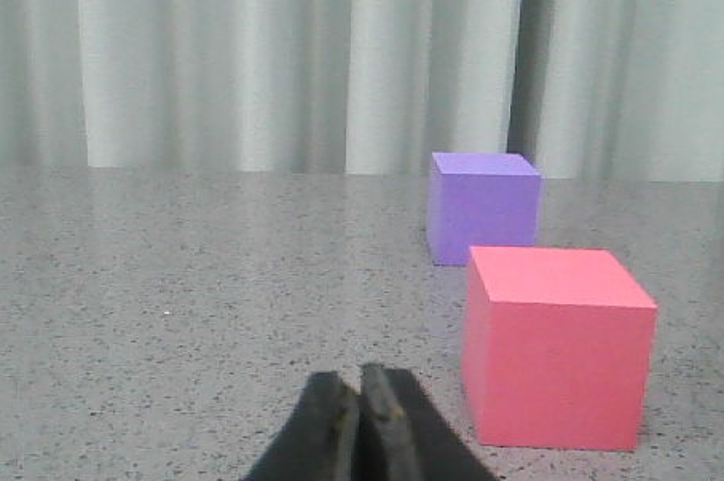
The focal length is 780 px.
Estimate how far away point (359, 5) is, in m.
0.663
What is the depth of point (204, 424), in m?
0.309
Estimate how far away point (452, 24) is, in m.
0.689
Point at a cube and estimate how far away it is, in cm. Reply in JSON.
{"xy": [558, 319], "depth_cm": 28.3}
